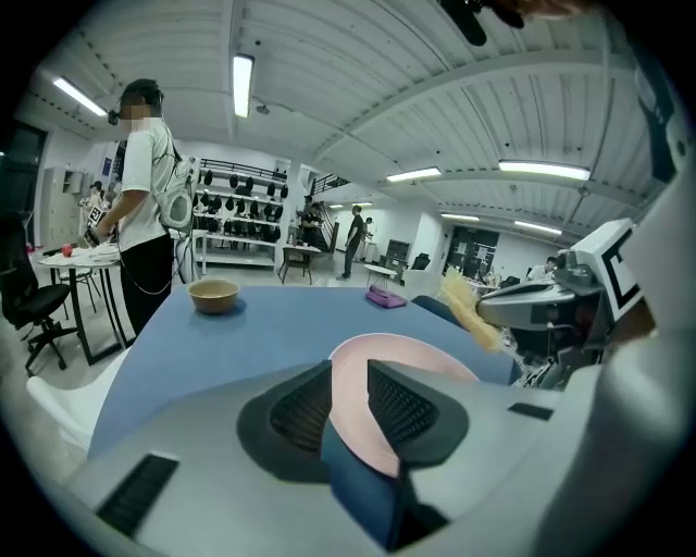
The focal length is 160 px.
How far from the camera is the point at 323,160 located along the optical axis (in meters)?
3.18

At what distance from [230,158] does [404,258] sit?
502.4 centimetres

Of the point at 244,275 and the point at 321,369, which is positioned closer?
the point at 321,369

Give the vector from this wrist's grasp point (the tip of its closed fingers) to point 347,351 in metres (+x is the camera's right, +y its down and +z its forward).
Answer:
(-0.005, 0.067, 0.144)

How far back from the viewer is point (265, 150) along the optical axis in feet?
8.69

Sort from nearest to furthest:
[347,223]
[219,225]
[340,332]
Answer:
[340,332], [219,225], [347,223]

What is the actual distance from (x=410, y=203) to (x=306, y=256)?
3.27 meters

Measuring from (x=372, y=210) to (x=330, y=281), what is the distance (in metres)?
2.96

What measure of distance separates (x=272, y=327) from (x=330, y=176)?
5737 millimetres

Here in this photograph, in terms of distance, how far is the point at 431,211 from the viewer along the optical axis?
4170 millimetres

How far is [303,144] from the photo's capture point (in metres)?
2.74

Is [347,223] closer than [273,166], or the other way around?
[273,166]

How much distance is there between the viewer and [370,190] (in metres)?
4.18

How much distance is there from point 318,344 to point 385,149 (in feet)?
10.87

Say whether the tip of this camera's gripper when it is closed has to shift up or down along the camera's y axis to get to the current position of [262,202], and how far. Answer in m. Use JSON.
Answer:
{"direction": "up", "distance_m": 1.471}

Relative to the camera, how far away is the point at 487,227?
3896 millimetres

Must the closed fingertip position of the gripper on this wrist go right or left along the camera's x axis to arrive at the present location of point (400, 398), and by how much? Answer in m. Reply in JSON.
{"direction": "right", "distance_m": 0.020}

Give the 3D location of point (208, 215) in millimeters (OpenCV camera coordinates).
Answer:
(-2405, -1099, 2270)

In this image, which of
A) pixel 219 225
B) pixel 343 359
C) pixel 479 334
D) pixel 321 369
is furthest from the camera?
pixel 219 225

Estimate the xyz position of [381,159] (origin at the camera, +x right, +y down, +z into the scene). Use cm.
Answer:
(68.8, -231.9, 273.7)

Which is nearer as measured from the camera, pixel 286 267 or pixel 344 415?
pixel 344 415

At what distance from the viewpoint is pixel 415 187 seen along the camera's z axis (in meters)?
3.48

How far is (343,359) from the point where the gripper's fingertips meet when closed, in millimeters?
149

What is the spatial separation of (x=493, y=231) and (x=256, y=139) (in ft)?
21.27

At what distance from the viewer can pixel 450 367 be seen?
0.24 metres

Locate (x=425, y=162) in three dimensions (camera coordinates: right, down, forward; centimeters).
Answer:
(148.5, -215.7, 249.3)

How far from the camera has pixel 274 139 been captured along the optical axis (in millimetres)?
2583
